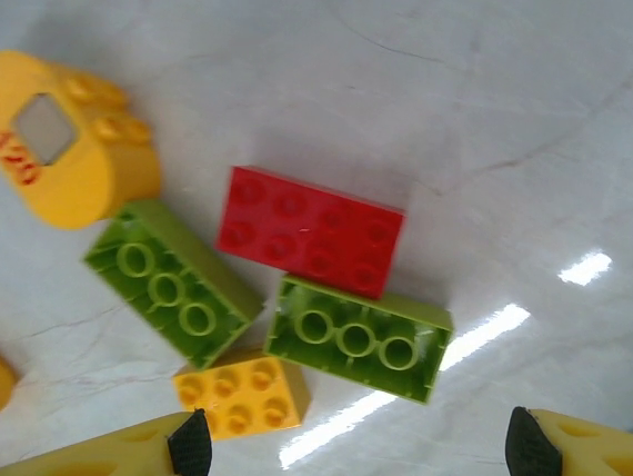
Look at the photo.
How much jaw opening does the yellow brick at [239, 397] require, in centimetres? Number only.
3.5
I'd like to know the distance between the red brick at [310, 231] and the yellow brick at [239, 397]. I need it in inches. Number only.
2.9
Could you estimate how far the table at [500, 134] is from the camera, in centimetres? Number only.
15.4
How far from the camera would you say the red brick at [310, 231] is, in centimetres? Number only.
15.4
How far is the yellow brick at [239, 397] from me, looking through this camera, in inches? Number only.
6.8
